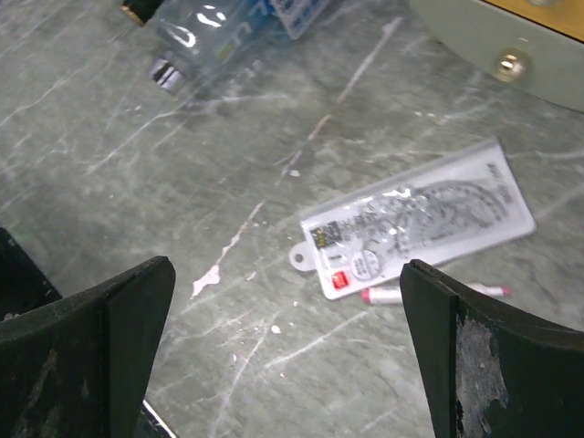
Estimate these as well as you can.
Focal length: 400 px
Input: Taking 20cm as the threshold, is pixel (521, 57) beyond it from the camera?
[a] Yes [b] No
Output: [a] Yes
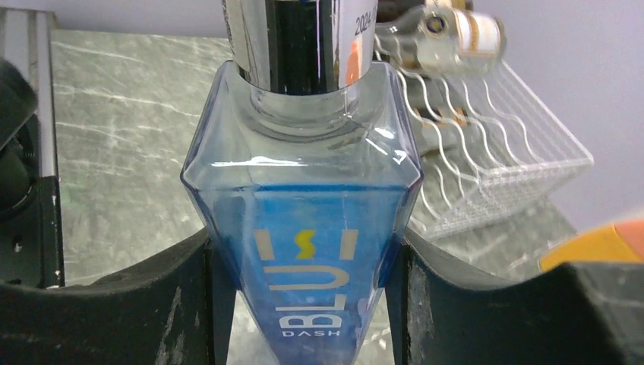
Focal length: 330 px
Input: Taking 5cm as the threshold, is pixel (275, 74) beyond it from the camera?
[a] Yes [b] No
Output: [a] Yes
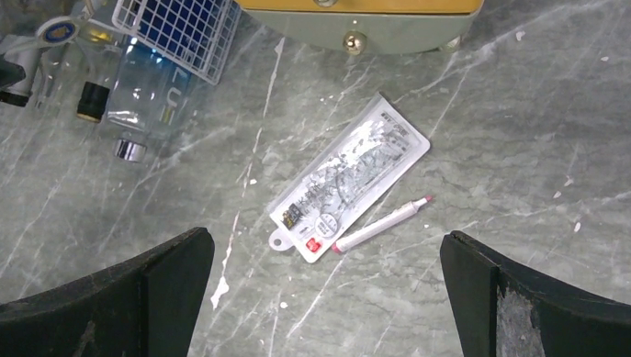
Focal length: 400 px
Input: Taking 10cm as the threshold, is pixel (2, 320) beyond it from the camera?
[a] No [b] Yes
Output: [a] No
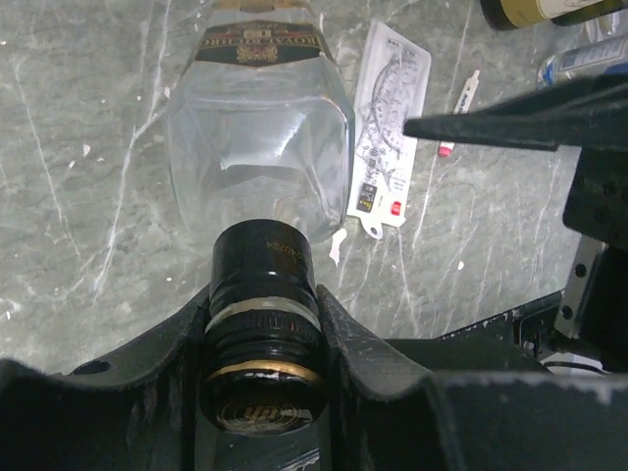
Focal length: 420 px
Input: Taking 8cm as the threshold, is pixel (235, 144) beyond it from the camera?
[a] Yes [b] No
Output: [a] Yes
